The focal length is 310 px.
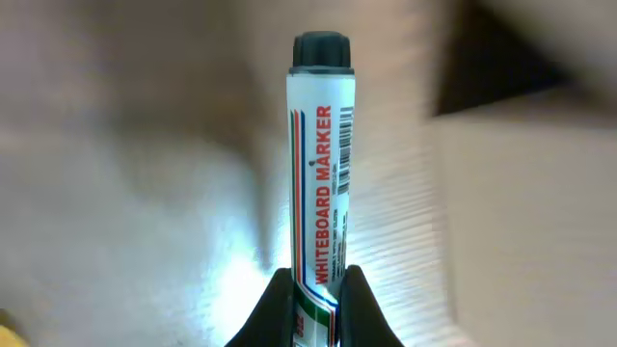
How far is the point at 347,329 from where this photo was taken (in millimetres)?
61

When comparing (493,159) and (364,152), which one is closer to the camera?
(364,152)

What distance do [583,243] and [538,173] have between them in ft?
0.245

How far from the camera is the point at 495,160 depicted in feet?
0.612

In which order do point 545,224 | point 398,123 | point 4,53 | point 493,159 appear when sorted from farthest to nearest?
point 545,224, point 493,159, point 398,123, point 4,53

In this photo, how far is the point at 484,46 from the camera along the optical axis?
17.0cm

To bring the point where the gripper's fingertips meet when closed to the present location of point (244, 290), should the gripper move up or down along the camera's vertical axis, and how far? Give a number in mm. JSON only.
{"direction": "down", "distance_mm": 26}

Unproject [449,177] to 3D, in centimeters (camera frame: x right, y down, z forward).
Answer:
(7.9, 0.2, 18.0)

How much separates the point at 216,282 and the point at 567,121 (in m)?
0.230

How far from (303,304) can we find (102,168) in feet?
0.353

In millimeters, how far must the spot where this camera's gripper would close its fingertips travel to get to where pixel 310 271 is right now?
21

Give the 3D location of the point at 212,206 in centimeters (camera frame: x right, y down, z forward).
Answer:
(-4.7, 1.5, 14.7)

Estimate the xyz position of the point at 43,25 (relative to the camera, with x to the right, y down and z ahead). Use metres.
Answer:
(-0.101, -0.056, 0.117)

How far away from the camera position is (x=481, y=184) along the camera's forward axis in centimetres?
18.7

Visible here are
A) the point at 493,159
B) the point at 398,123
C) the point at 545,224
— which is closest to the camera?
the point at 398,123

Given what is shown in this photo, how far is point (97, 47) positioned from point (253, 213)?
9.4 centimetres

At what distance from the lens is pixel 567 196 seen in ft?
0.685

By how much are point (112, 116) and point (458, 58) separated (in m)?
0.170

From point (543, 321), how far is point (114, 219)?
11.28 inches

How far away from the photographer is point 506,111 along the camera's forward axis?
18.2cm

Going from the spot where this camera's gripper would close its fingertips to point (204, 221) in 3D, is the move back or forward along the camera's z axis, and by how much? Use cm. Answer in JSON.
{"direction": "forward", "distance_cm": 5.2}

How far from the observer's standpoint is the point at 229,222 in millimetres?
151

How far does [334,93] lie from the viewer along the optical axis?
6.5 cm

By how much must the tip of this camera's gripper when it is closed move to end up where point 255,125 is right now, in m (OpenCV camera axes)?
(-0.025, -0.056, 0.050)

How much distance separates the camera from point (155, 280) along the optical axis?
0.146 meters

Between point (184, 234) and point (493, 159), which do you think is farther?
point (493, 159)

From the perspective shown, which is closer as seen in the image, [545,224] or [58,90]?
[58,90]
